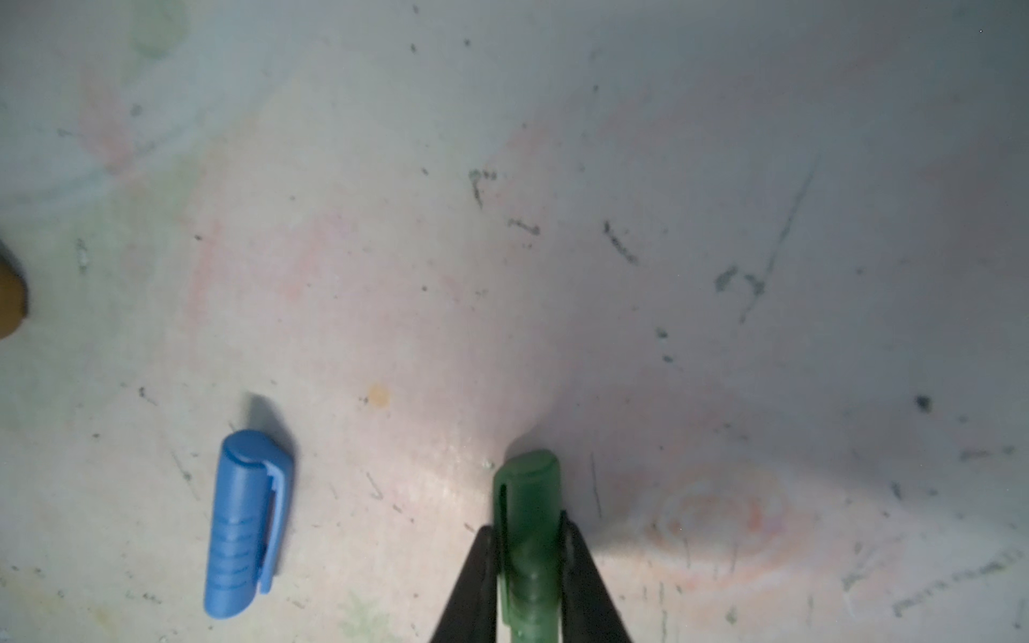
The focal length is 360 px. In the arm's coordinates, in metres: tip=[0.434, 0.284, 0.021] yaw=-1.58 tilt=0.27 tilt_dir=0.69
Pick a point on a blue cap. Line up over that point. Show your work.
Blue cap: pixel (255, 465)
Where the gripper would land: (519, 544)
Error right in the picture ≈ -0.068 m
Error up in the picture ≈ 0.019 m
Picture right, in the arm's axes = (cos(yaw), sin(yaw)) = (cos(-1.58), sin(-1.58)) = (-0.009, -1.000)
Picture up, in the arm's axes = (-sin(yaw), cos(yaw)) = (1.000, -0.009)
Move = error right × picture right + error up × picture up = -0.068 × (-0.009, -1.000) + 0.019 × (1.000, -0.009) = (0.020, 0.068) m
Goal = tip + move = (0.434, 0.284) + (0.020, 0.068) = (0.454, 0.352) m
Length of the move = √(0.020² + 0.068²) = 0.071 m
Lined up before the move (within 0.02 m)? 0.071 ≥ 0.02, so no
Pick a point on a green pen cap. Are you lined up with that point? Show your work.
Green pen cap: pixel (527, 480)
Where the gripper would land: (519, 544)
Error right in the picture ≈ 0.003 m
Error up in the picture ≈ 0.020 m
Picture right, in the arm's axes = (cos(yaw), sin(yaw)) = (cos(-1.58), sin(-1.58)) = (-0.009, -1.000)
Picture up, in the arm's axes = (-sin(yaw), cos(yaw)) = (1.000, -0.009)
Move = error right × picture right + error up × picture up = 0.003 × (-0.009, -1.000) + 0.020 × (1.000, -0.009) = (0.020, -0.003) m
Goal = tip + move = (0.434, 0.284) + (0.020, -0.003) = (0.454, 0.281) m
Length of the move = √(0.020² + (-0.003)²) = 0.02022 m
Lined up (within 0.02 m)? 0.02022 ≥ 0.02, so no
